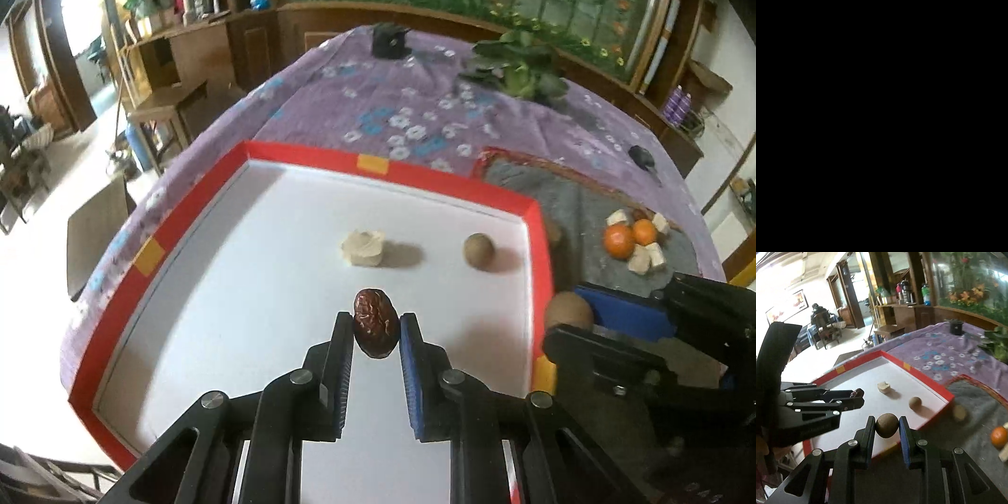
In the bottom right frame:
Operator: closer to camera: point (947, 421) or the brown round fruit at (886, 425)?
Robot: the brown round fruit at (886, 425)
Operator: is point (943, 367) closer than 14 cm to the camera
Reply YES or NO.
Robot: NO
Operator: I'm trying to tell which is farther from the camera, point (850, 327) or point (826, 420).
Robot: point (850, 327)
Operator: Which object, point (952, 415) or point (960, 365), has more distance to the camera?
Robot: point (960, 365)
